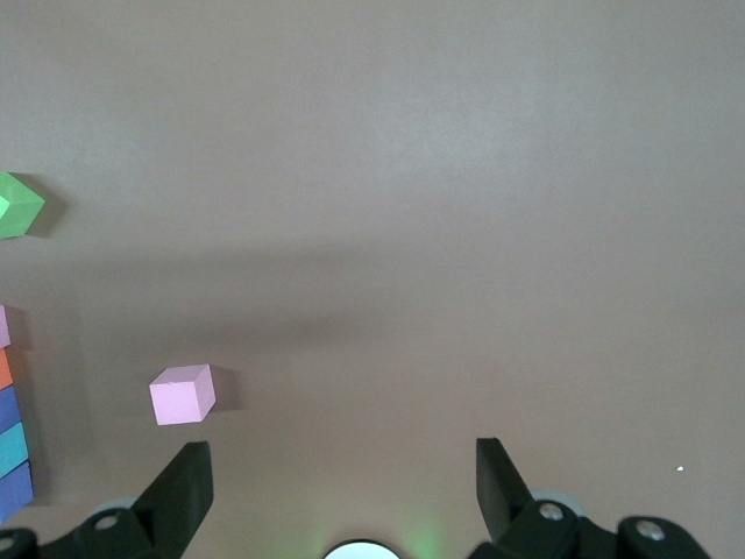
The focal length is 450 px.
Input: Which side of the pink block at pixel column 182, row 393, left or right in the camera view, faces away from the green block at pixel column 21, row 204?
Output: Right
Input: Splitting the image down the middle, would the right piece hold less or more of the green block at pixel column 21, row 204 than the left piece?
Output: Less
Input: Would a robot that believes the orange block at pixel column 6, row 379 is further left than the pink block at pixel column 182, row 393 in this view be mistaken?
Output: No
Input: Which is nearer to bumping into the bottom border of the picture: the orange block at pixel column 6, row 379 or the green block at pixel column 21, row 204?
Output: The orange block
